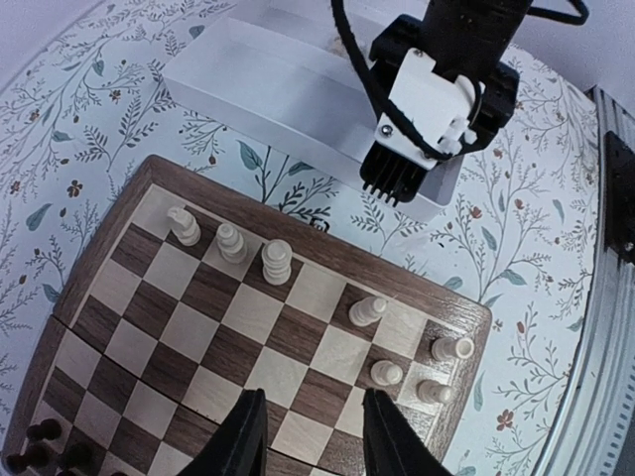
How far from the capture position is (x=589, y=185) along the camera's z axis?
310 millimetres

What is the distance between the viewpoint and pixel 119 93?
28.2 cm

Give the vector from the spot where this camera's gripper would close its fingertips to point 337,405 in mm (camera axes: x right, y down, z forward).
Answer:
(14, 54, 97)

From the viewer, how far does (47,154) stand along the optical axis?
0.25 metres

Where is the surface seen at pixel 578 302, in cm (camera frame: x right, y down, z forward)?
(25.9, 6.9, 25.8)

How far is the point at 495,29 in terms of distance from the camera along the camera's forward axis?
0.15 metres

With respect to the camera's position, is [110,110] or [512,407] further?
[110,110]

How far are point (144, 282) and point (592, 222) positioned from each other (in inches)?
17.20

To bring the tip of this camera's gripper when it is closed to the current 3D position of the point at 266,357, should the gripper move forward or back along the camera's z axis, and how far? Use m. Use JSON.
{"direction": "forward", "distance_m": 0.102}

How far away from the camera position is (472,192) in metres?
0.28

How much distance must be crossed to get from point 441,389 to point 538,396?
136 millimetres

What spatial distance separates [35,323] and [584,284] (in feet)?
1.66

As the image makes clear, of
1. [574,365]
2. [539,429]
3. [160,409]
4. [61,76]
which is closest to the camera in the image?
[160,409]

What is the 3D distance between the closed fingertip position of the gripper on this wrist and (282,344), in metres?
0.11

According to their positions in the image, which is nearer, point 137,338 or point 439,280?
point 137,338

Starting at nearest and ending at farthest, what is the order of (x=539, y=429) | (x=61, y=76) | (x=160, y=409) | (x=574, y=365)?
1. (x=160, y=409)
2. (x=539, y=429)
3. (x=574, y=365)
4. (x=61, y=76)

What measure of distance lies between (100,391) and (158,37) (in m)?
0.36

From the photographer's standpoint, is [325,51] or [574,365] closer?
[574,365]

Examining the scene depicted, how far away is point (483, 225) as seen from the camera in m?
0.27

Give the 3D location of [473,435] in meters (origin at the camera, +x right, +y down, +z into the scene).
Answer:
(0.123, 0.157, 0.211)

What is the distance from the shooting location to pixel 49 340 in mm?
179

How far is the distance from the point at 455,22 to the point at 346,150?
145 millimetres

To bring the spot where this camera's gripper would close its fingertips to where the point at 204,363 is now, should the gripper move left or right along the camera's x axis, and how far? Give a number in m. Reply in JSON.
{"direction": "left", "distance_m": 0.068}

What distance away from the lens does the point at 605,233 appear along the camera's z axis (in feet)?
0.95

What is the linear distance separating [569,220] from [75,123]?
20.26 inches

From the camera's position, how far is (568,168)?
313mm

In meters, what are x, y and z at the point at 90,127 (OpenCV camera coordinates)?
(-0.216, -0.102, 0.266)
